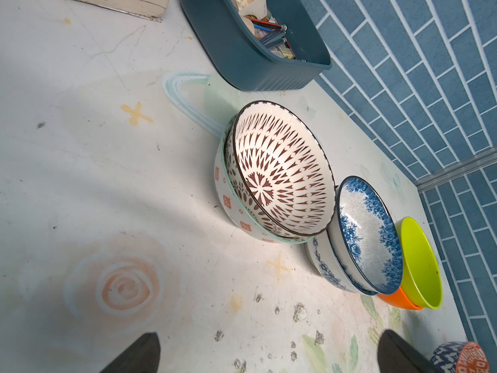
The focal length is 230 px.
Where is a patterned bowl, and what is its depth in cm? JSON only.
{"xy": [280, 174], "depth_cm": 24.6}
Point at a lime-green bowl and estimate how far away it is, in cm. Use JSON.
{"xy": [421, 274], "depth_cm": 32.8}
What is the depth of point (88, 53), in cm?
18.3
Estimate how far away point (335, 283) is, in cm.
23.3
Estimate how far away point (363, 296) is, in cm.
32.4
